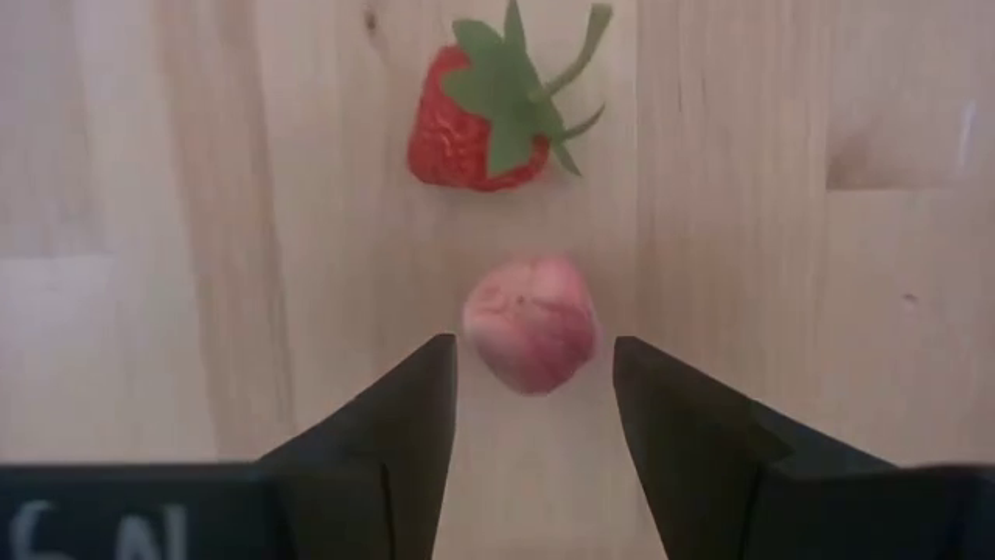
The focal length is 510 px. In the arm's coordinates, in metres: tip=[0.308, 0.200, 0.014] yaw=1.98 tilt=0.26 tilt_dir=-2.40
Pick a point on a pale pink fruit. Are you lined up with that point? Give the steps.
Pale pink fruit: pixel (530, 324)
Going straight down, the gripper lands at: (545, 364)
Gap right in the image ≈ -0.004 m
Gap up in the image ≈ 0.009 m
Image right, in the arm's axes = (cos(yaw), sin(yaw)) = (cos(1.98), sin(1.98)) = (-0.398, 0.917)
Image up, in the arm's axes = (-sin(yaw), cos(yaw)) = (-0.917, -0.398)
Move = gap right × image right + gap up × image up = -0.004 × (-0.398, 0.917) + 0.009 × (-0.917, -0.398) = (-0.007, -0.007) m
New position = tip + move = (0.308, 0.200) + (-0.007, -0.007) = (0.301, 0.193) m
Length of the move = √((-0.007)² + (-0.007)²) = 0.010 m
Lined up (within 0.02 m)? 0.010 < 0.02, so yes
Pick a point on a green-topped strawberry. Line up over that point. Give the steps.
Green-topped strawberry: pixel (488, 131)
Going straight down, the gripper lands at: (545, 364)
Gap right in the image ≈ -0.012 m
Gap up in the image ≈ 0.048 m
Image right, in the arm's axes = (cos(yaw), sin(yaw)) = (cos(1.98), sin(1.98)) = (-0.398, 0.917)
Image up, in the arm's axes = (-sin(yaw), cos(yaw)) = (-0.917, -0.398)
Move = gap right × image right + gap up × image up = -0.012 × (-0.398, 0.917) + 0.048 × (-0.917, -0.398) = (-0.039, -0.030) m
New position = tip + move = (0.308, 0.200) + (-0.039, -0.030) = (0.269, 0.170) m
Length of the move = √((-0.039)² + (-0.030)²) = 0.049 m
Lined up before the move (within 0.02 m)? 0.049 ≥ 0.02, so no
